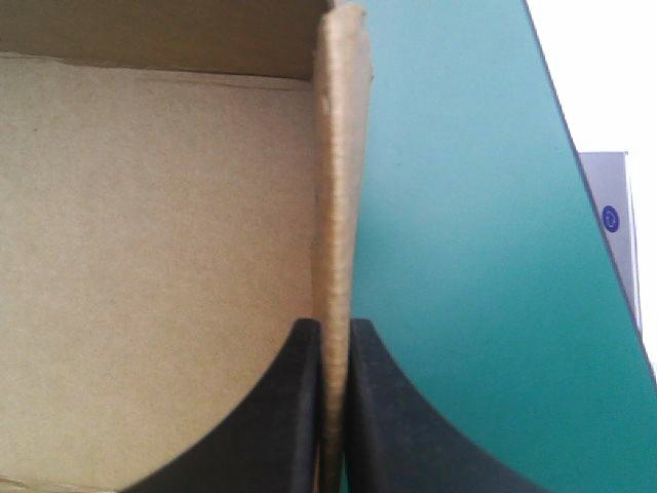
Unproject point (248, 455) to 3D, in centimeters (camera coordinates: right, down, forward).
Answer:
(-1.0, 3.1, 6.7)

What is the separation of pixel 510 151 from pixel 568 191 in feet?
0.104

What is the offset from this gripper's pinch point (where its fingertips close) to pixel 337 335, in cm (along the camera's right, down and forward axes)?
(0.1, -1.0, -2.4)

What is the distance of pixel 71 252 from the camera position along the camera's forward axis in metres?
0.204

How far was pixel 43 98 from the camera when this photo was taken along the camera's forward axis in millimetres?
205

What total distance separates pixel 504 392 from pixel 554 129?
4.66 inches

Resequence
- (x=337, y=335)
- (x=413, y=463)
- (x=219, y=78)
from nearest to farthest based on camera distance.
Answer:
(x=413, y=463) < (x=337, y=335) < (x=219, y=78)

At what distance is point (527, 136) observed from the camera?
0.744ft

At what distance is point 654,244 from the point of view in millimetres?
260

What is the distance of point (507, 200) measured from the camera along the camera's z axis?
226 millimetres

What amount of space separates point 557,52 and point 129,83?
0.198 m

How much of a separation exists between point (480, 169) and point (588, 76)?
8.1cm

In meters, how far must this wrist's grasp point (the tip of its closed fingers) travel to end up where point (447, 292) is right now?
0.114

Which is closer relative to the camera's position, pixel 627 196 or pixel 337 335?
pixel 337 335

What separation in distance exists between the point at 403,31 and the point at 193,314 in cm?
14.9

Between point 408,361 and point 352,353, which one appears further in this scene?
point 408,361

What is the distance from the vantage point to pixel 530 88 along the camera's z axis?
226 millimetres

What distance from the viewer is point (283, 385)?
8.8 centimetres

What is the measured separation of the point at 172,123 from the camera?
0.668 ft

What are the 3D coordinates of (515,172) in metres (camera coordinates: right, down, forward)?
(0.084, -0.023, 0.227)

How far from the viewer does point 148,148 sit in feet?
0.669

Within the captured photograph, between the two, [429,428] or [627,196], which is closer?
[429,428]

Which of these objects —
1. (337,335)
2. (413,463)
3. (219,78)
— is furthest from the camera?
(219,78)

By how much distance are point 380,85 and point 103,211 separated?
12.7cm

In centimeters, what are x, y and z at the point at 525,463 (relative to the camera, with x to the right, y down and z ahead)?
(8.7, 10.6, 22.5)

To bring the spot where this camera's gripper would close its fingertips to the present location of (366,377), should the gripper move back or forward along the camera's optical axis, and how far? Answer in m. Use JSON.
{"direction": "back", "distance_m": 0.032}

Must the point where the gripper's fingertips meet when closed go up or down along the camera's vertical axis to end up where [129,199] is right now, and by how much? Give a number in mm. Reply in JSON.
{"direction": "up", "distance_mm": 41}
